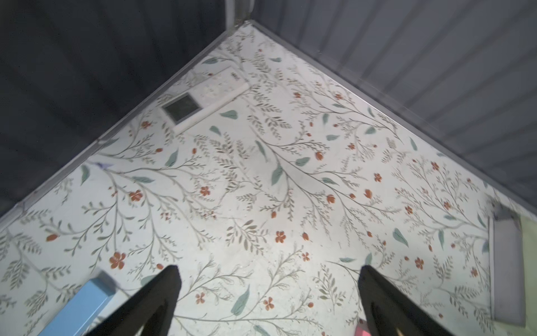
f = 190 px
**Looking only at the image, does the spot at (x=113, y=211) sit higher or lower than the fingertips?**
Higher.

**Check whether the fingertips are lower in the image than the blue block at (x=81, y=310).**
No.

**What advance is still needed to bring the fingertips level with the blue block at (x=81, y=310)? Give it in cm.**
5.1 cm forward.

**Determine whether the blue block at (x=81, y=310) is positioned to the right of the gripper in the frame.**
No

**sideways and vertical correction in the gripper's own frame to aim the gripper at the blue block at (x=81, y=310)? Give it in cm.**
19.7 cm left, 12.7 cm down.

